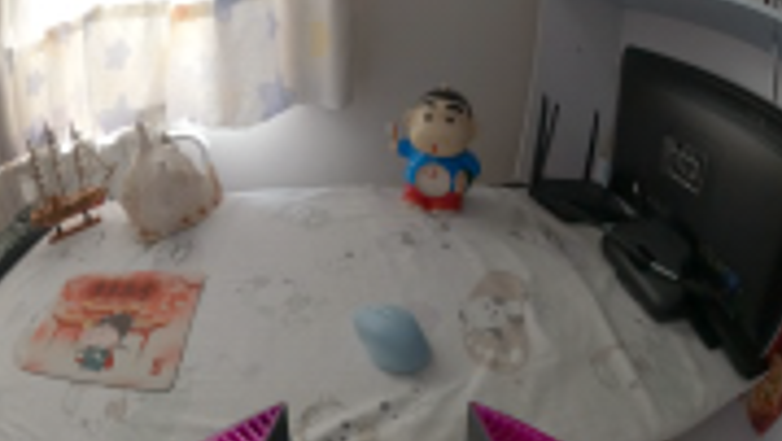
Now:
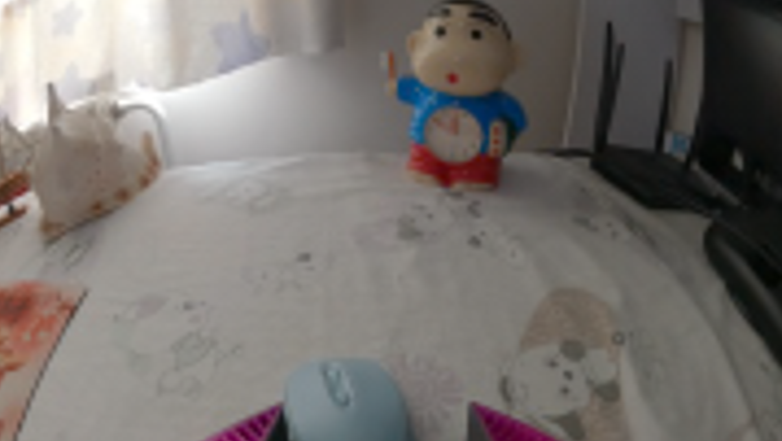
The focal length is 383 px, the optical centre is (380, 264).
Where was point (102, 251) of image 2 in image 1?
[205, 250]
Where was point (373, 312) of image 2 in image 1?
[393, 282]
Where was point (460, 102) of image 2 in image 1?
[438, 161]
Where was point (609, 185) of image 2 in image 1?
[539, 207]
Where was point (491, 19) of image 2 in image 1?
[460, 109]
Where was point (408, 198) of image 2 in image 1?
[405, 219]
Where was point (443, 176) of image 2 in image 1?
[426, 205]
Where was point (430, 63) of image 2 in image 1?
[420, 136]
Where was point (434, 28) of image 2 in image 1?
[423, 113]
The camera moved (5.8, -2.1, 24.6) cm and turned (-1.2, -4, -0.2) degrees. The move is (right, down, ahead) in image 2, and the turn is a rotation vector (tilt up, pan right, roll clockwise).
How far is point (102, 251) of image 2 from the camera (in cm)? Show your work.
Same point in image 1: (205, 250)
Lens distortion: too large to triangulate
Depth ≈ 32.2 cm
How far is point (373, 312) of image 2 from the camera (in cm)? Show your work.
Same point in image 1: (393, 282)
Lens distortion: small
Corrected for the turn = (393, 282) rotated by (1.2, 4, 0.2) degrees = (420, 274)
Shift in x = 420 - 373 = 47 px
Pixels from centre = 420 - 380 = 40 px
Depth = (focal length × move right - pixels from centre × move ahead) / shift = (383 × 5.8 - 40 × 24.6) / 47 = (2221.4 - 984) / 47 = 1237.4 / 47 = 26.3 cm
